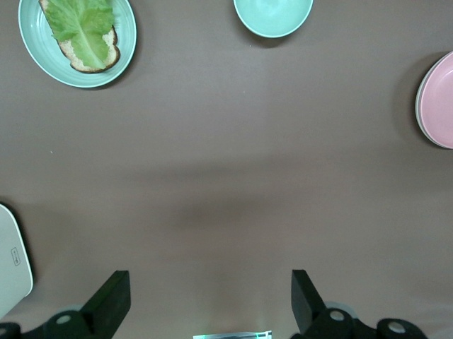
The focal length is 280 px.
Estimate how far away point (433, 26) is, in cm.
51.8
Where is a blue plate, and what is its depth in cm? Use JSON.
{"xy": [43, 49], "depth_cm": 49.5}
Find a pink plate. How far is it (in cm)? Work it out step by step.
Pixel: (434, 114)
Edge pixels: (434, 66), (434, 143)
Span in the image = 143 - 66 = 77 px
Physical span ≈ 14.8 cm
Distance = focal length · physical span / span in the image = 280 · 14.8 / 77 = 53.8 cm
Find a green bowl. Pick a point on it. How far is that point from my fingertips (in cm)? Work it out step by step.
Where the fingertips would meet: pixel (211, 276), depth ≈ 16.4 cm
Green bowl: pixel (270, 18), depth ≈ 49.1 cm
Forward = object depth - fingertip depth = 49.1 - 16.4 = 32.7 cm
Right of the fingertips ≈ 8.5 cm
Down from the fingertips ≈ -34.2 cm
Straight-line distance = √(forward² + right² + down²) = √(32.7² + 8.5² + (-34.2)²) = 48.1 cm
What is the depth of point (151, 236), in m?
0.601
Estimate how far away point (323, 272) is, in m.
0.639
